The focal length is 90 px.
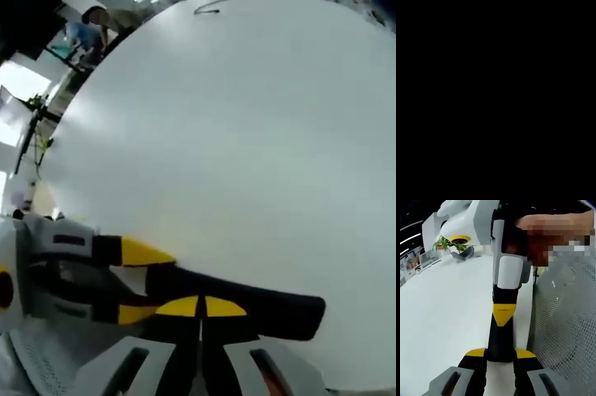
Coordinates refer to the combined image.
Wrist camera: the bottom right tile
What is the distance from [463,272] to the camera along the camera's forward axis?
0.365 m

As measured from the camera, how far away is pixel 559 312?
0.420 feet

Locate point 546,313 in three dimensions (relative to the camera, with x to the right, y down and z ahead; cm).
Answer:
(9.8, 3.1, 15.7)

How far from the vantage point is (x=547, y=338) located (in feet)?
0.403

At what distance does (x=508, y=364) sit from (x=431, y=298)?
29.3 cm

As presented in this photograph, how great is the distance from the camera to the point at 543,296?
0.186 m

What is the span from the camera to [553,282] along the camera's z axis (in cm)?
17.2

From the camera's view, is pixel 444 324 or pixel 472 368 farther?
pixel 444 324

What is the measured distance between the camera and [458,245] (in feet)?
1.700

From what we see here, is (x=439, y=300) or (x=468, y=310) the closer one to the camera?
(x=468, y=310)

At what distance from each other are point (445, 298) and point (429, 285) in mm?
205

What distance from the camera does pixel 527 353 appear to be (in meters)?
0.081

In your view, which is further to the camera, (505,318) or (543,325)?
(543,325)

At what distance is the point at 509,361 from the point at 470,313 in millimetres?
127

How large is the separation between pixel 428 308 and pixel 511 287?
0.257m

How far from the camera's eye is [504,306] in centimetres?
10.0

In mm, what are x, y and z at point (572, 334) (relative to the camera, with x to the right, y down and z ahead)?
(106, 50, 81)
